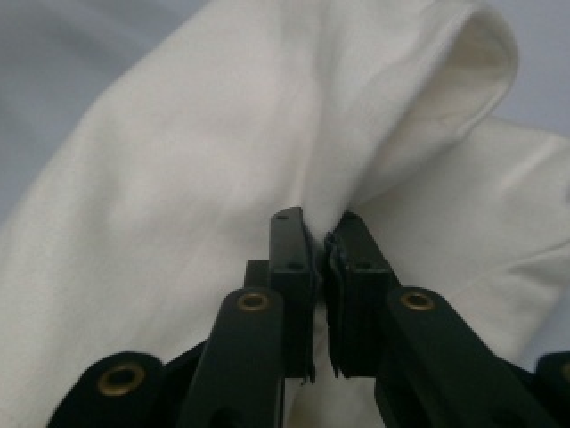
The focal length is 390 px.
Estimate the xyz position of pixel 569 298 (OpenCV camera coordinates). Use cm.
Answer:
(8.4, 2.5, 11.4)

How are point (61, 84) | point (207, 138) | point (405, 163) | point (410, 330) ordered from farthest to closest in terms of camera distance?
point (61, 84)
point (207, 138)
point (405, 163)
point (410, 330)

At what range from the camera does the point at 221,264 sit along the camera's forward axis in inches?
3.93

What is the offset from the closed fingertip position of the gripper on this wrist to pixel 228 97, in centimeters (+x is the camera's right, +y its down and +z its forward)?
(-2.5, -4.2, 0.5)

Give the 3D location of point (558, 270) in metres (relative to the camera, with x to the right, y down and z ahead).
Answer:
(0.064, 0.013, 0.091)

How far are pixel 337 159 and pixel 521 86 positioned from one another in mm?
111

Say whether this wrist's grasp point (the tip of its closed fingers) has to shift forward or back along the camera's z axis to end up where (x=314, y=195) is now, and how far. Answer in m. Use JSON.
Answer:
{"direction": "back", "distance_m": 0.021}

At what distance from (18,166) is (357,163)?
145 mm

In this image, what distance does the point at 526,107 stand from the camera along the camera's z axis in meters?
0.148

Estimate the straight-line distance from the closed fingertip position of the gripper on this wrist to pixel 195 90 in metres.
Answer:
0.058

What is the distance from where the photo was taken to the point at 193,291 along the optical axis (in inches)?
3.87

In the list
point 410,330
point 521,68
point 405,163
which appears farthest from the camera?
point 521,68

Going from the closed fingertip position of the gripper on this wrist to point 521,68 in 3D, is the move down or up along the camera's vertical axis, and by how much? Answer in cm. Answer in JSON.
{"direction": "up", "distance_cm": 6.5}

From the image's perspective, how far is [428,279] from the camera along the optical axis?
96 millimetres

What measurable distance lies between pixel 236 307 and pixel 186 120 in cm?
7.1

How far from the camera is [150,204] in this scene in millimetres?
106

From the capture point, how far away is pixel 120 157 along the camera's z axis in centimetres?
11.3

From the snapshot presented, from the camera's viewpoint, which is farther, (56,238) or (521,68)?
(521,68)

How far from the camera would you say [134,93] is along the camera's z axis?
0.122m

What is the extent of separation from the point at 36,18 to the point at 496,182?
0.793ft

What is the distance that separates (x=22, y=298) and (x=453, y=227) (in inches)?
4.43

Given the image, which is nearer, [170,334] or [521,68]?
[170,334]

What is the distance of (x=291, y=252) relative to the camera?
0.258 ft

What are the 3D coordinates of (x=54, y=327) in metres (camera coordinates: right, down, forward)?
(-0.058, 0.029, 0.096)

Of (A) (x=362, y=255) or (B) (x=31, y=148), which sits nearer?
(A) (x=362, y=255)

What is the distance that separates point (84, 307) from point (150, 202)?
32mm

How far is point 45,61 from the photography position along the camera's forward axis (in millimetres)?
192
